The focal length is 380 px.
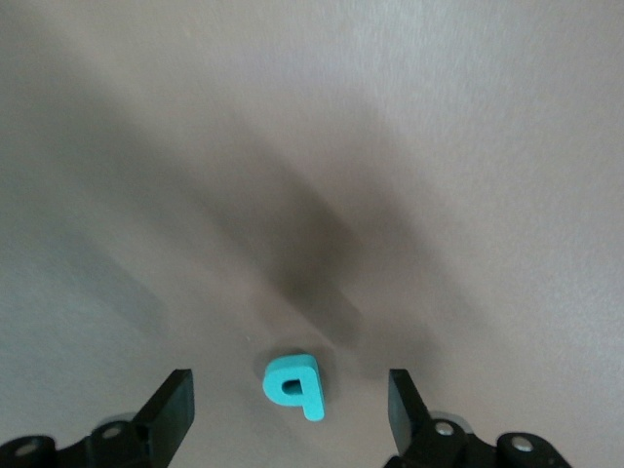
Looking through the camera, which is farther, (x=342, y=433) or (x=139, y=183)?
(x=342, y=433)

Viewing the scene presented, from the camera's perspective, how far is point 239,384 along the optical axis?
177 millimetres

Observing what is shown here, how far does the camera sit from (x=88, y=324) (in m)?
0.169

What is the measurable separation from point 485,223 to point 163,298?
0.136m

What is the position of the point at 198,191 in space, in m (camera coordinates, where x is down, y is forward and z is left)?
(-0.018, 0.146, 0.045)

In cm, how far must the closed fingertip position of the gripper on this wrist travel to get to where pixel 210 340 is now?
4.0

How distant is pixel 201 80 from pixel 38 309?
0.416 ft

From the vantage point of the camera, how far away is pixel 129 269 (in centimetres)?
15.9

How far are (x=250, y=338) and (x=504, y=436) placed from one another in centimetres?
10.4

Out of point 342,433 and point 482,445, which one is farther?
point 342,433

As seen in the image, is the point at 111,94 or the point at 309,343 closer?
the point at 111,94

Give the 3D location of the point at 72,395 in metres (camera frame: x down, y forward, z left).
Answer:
(0.077, 0.184, 0.119)

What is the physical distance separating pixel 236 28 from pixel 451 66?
0.074 m

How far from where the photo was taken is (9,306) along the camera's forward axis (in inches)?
6.62

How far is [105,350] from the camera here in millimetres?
174

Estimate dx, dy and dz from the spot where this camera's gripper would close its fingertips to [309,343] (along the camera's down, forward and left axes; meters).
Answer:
(-0.016, 0.003, -0.008)

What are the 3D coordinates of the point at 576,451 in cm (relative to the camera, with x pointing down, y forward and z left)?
(10.2, 18.0, -12.6)

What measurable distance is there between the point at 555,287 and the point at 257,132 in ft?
0.435

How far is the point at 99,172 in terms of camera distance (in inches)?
5.72

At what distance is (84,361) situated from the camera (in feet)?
0.579

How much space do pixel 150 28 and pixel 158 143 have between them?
38 millimetres

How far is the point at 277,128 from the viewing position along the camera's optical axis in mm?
136

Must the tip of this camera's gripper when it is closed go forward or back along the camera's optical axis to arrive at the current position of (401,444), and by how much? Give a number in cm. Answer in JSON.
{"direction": "back", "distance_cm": 3.6}

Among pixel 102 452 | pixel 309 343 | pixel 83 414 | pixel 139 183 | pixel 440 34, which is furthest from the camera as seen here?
pixel 83 414

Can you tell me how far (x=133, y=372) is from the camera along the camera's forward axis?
177 mm

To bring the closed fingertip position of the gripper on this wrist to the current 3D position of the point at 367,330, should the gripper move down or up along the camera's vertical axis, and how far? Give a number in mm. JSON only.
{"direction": "up", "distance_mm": 23}

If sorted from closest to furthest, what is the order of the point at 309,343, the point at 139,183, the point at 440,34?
the point at 440,34, the point at 139,183, the point at 309,343
